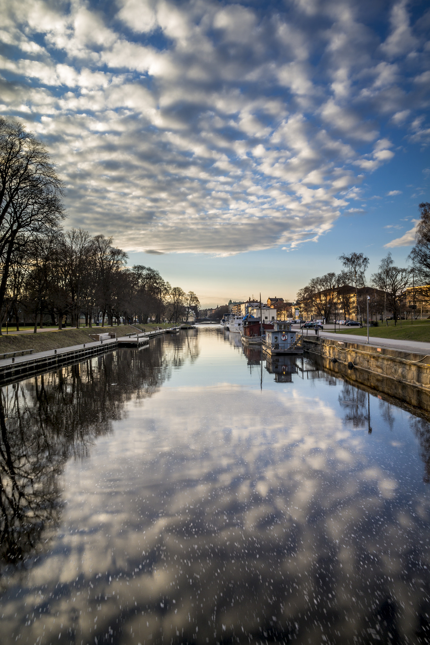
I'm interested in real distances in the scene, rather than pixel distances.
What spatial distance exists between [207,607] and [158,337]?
68.7 meters

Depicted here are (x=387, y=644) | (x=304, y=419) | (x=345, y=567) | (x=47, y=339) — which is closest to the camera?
(x=387, y=644)

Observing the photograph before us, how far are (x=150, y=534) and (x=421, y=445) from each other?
8.55 metres

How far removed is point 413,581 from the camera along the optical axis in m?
4.86

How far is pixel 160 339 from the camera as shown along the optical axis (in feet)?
210

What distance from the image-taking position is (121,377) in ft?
73.8

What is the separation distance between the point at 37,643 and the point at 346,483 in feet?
20.6

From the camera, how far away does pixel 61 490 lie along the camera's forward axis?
7.40 metres

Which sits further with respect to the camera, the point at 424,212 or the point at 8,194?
the point at 424,212

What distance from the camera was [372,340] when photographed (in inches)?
1358

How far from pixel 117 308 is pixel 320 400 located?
176 ft

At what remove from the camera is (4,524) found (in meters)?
6.19

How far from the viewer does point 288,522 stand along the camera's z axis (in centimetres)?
617

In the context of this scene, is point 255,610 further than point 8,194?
No

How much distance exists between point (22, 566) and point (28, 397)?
1294cm

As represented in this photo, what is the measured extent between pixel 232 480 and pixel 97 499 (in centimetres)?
286

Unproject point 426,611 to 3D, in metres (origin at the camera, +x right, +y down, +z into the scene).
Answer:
(2.65, 3.62, 4.36)

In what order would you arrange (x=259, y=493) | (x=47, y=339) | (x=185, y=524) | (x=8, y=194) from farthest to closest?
(x=47, y=339) → (x=8, y=194) → (x=259, y=493) → (x=185, y=524)

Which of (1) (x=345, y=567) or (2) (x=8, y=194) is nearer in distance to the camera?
(1) (x=345, y=567)

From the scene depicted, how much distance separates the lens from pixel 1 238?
2456cm

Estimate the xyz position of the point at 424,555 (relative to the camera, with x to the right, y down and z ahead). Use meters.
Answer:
(3.25, 3.61, 5.41)

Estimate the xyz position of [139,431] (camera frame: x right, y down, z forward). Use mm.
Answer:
(-2492, 3603, 11539)

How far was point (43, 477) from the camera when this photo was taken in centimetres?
807
